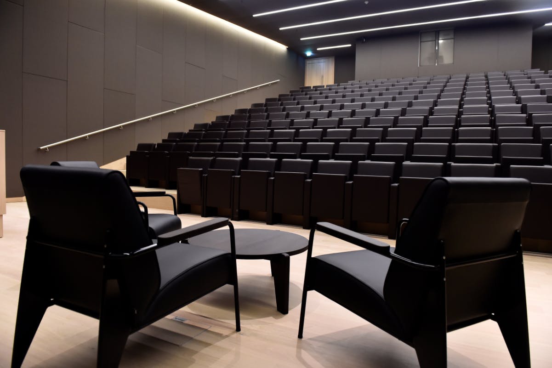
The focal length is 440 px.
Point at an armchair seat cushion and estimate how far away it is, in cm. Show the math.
Pixel: (355, 284)
Opposite edges: (319, 255), (406, 335)
Size in pixels = √((406 - 319)² + (335 - 255)²) = 118 px
Physical size ≈ 56.0 cm
Depth = focal length × physical size / size in pixels = 440 × 56.0 / 118 = 208.8 cm
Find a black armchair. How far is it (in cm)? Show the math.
Pixel: (150, 218)
Opposite edges: (54, 161), (180, 227)
Size in pixels = √((180 - 54)² + (227 - 161)²) = 142 px
Physical size ≈ 101.2 cm
Depth = focal length × physical size / size in pixels = 440 × 101.2 / 142 = 313.6 cm
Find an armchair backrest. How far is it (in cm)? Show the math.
Pixel: (464, 219)
Opposite edges: (396, 245), (527, 197)
Size in pixels = √((527 - 396)² + (245 - 197)²) = 140 px
Physical size ≈ 55.8 cm
Depth = focal length × physical size / size in pixels = 440 × 55.8 / 140 = 175.4 cm
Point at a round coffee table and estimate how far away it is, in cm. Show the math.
Pixel: (260, 251)
Opposite edges: (190, 238), (288, 265)
Size in pixels = √((288 - 190)² + (265 - 238)²) = 102 px
Physical size ≈ 62.5 cm
Depth = focal length × physical size / size in pixels = 440 × 62.5 / 102 = 269.6 cm
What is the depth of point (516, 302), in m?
1.956
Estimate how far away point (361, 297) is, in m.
2.002
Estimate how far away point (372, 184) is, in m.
4.362
